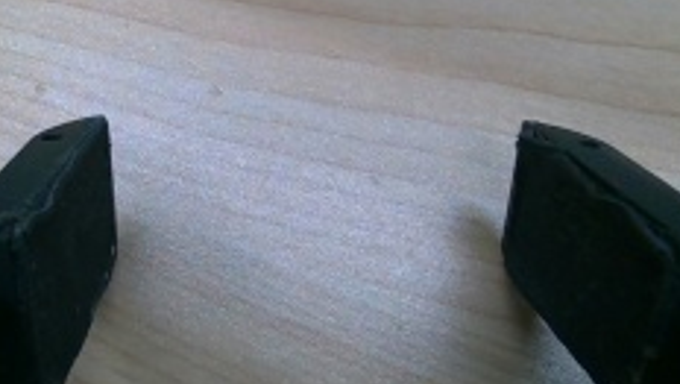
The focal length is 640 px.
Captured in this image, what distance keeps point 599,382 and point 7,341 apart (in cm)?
6.5

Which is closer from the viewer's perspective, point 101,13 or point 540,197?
point 540,197

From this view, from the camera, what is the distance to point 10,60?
0.115 m

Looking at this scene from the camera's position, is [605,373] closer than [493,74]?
Yes

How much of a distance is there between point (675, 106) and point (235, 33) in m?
0.085

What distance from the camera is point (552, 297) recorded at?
0.086m

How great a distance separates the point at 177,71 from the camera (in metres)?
0.118

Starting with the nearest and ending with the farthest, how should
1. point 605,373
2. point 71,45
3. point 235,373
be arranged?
point 605,373 → point 235,373 → point 71,45

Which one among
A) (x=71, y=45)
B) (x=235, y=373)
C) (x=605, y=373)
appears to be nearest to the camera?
(x=605, y=373)

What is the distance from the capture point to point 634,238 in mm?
71

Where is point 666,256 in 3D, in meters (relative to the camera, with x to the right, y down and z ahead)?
(0.032, 0.006, 0.067)

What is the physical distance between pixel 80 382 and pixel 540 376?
2.73 inches

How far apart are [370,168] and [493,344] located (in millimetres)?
35

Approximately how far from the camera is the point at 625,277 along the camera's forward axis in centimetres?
7.2

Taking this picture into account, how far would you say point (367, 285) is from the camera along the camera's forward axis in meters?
0.106

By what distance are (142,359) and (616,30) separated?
110mm

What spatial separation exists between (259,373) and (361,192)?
1.38 inches

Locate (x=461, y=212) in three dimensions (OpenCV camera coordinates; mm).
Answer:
(20, 3, 113)

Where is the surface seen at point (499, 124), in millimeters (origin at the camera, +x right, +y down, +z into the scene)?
(29, -13, 122)

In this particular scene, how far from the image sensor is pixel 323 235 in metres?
0.108

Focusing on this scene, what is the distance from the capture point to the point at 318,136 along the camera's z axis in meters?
0.116

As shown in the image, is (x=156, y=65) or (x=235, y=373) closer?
(x=235, y=373)

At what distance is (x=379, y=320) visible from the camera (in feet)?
0.340
